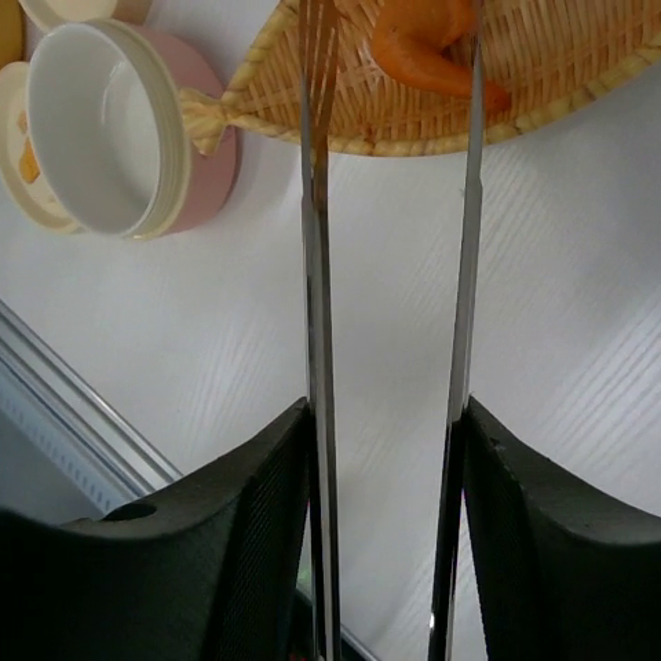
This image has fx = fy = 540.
1. Tell me how much farther the gripper must advance to line up with the woven leaf dish at (558, 54).
A) 143 mm
B) 98 mm
A)
2. Tell me the sideways offset of the woven leaf dish at (558, 54) relative to the end effector.
A) left: 68 mm
B) right: 68 mm
B)
